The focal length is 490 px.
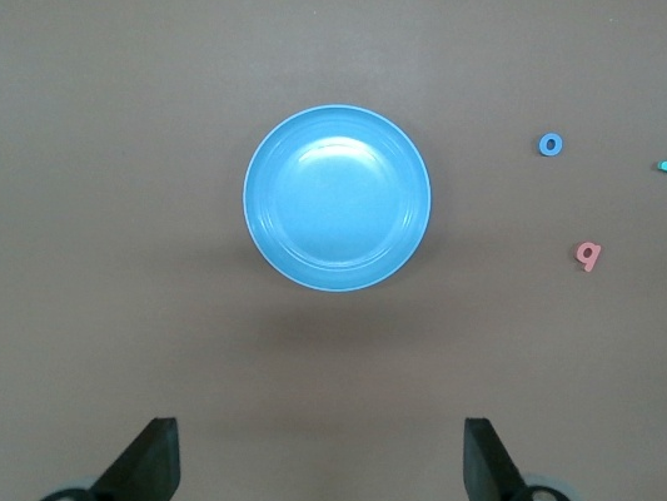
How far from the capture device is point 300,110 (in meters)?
0.517

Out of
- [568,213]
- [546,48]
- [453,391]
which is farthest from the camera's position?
[453,391]

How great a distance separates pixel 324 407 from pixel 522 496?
499 mm

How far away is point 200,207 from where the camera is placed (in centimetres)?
53.9

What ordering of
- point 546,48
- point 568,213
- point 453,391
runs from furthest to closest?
point 453,391
point 568,213
point 546,48

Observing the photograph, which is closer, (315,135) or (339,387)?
(315,135)

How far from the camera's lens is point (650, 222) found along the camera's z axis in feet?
1.751

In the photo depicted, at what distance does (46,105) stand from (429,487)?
2.046ft

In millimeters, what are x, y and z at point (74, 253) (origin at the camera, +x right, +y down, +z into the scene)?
(-289, 3, 551)

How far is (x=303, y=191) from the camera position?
526 mm

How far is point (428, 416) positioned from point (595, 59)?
0.444 meters

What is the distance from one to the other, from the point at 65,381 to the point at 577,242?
61.7 centimetres

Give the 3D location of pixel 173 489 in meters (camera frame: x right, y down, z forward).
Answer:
(-0.049, 0.073, 0.151)

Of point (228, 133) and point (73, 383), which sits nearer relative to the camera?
point (228, 133)

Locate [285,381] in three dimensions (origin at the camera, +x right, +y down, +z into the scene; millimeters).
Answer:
(-56, 155, 578)

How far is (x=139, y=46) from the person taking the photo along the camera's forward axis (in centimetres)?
50.6

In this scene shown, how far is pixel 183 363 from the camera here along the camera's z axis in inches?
22.66

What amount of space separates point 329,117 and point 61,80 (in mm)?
284

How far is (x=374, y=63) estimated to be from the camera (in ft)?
1.658

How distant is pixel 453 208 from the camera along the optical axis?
0.535 metres

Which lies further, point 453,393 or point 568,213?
point 453,393

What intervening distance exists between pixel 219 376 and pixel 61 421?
7.88 inches

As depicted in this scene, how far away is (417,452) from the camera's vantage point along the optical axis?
23.38 inches
